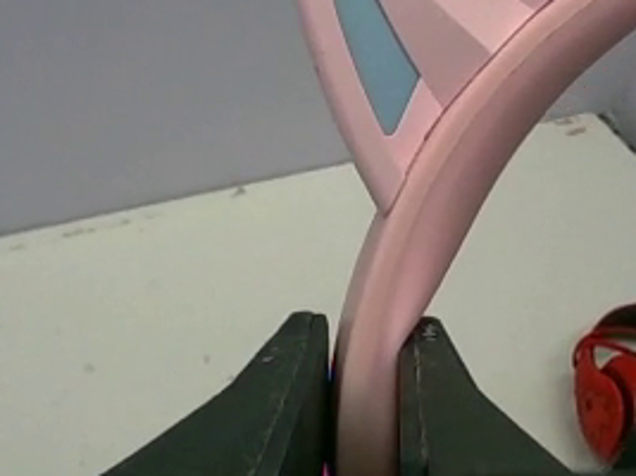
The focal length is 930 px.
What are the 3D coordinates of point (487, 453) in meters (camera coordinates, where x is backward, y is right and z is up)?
(-0.087, 0.016, -0.020)

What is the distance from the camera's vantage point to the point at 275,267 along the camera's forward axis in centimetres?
83.7

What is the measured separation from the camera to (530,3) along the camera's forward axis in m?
0.131

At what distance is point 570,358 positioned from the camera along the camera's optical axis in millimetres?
802

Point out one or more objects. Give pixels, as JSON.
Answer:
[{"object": "pink band", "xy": [456, 158]}]

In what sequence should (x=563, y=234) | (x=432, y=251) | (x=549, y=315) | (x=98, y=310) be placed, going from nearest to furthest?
1. (x=432, y=251)
2. (x=98, y=310)
3. (x=549, y=315)
4. (x=563, y=234)

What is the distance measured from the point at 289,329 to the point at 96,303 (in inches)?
26.44

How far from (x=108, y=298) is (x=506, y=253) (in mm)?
369

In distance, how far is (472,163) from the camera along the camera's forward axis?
0.411ft

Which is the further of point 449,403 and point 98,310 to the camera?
point 98,310

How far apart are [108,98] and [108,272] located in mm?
148

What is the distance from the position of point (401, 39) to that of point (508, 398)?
66.8cm

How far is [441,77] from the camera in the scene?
0.129 metres

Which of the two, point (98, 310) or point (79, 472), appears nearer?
point (79, 472)

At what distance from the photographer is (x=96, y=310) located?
779 mm

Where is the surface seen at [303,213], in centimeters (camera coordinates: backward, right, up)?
(-89.3, -1.2, 2.4)

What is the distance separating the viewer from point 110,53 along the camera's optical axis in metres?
0.746

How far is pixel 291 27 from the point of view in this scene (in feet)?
2.643
